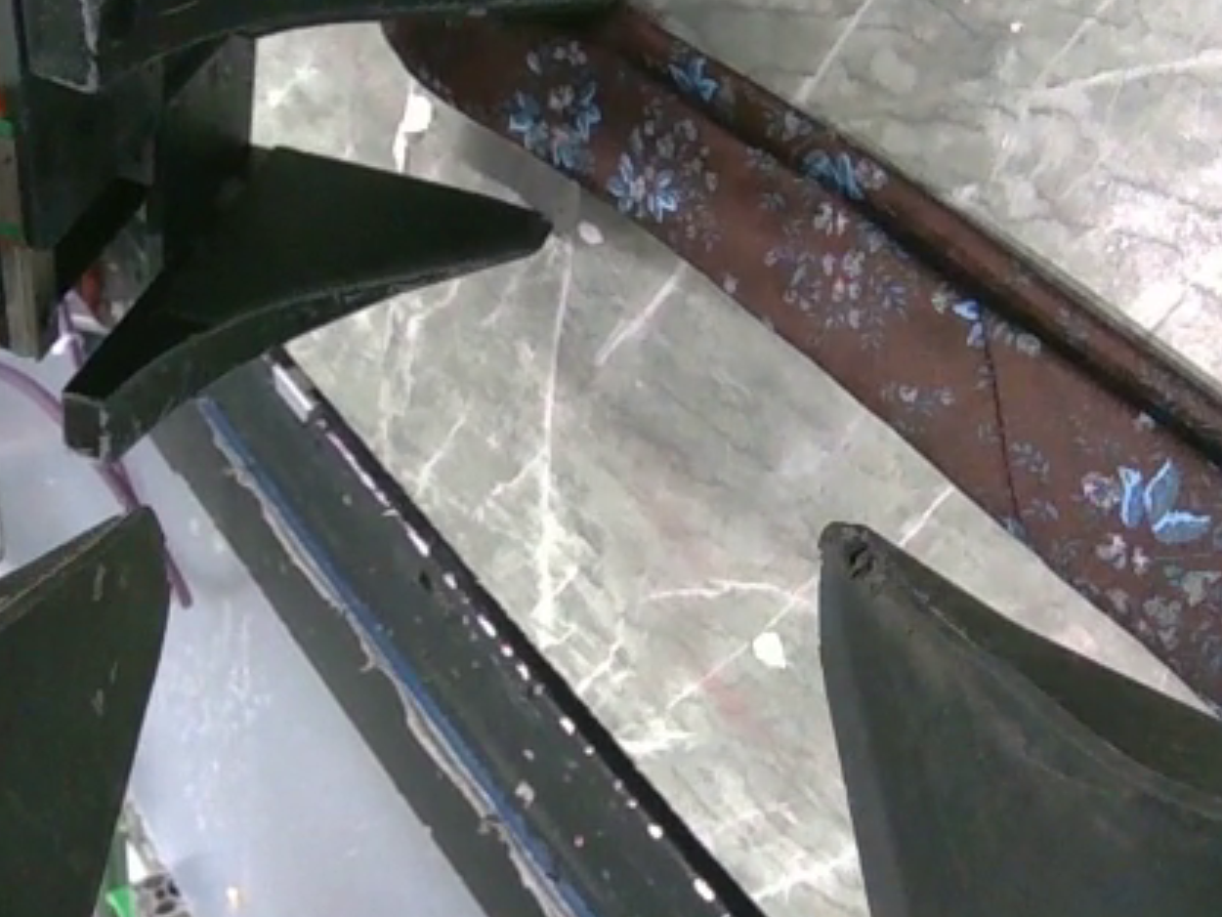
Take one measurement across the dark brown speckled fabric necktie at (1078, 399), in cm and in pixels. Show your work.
Physical size ~ 3.8 cm
Edge pixels: (992, 515), (1130, 330)
Apparent size = sqrt((1130 - 992)**2 + (515 - 330)**2) = 231 px
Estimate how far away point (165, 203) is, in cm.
26.9
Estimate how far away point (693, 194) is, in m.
0.261
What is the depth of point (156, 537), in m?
0.148
